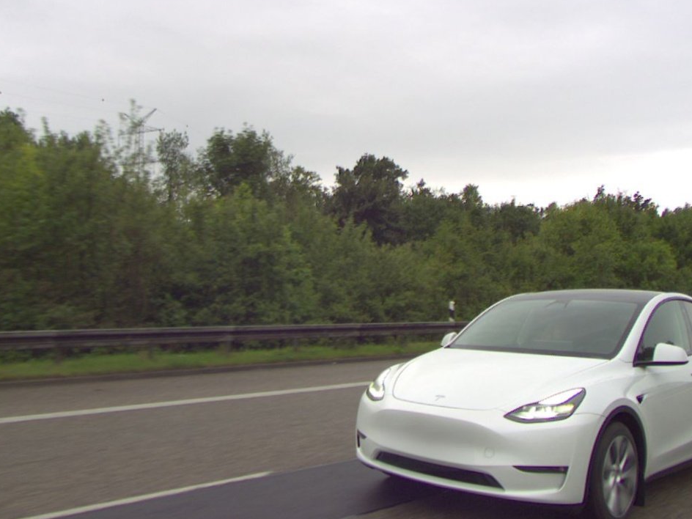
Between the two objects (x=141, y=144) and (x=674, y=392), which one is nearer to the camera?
(x=674, y=392)

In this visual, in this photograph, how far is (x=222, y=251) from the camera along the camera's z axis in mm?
20294

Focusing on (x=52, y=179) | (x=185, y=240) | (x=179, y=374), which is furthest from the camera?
(x=185, y=240)

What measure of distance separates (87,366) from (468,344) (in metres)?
8.20

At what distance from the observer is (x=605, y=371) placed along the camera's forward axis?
17.6 ft

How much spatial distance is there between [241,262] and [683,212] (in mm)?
35430

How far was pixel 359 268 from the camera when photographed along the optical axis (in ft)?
82.8

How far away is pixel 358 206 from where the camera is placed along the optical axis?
56.5 m

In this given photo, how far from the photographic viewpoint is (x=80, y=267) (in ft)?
56.4

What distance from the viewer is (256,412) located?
9170mm

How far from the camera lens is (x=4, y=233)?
722 inches

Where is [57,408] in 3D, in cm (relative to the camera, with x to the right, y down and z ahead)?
(-372, 184, 892)

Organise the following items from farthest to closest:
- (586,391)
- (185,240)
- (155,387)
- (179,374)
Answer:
(185,240)
(179,374)
(155,387)
(586,391)

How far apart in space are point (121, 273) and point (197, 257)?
109 inches

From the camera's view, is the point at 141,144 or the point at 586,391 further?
the point at 141,144

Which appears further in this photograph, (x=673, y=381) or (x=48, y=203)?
(x=48, y=203)

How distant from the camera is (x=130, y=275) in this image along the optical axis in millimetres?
18524

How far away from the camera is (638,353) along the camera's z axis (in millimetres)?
5725

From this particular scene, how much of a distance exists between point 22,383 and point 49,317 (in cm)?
430

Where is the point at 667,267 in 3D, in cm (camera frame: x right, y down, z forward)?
(1646, 44, 4029)

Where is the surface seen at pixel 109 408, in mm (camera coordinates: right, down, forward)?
(-3103, 1880, 9155)

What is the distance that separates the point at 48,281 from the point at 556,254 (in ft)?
84.8

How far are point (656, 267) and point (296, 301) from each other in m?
25.4
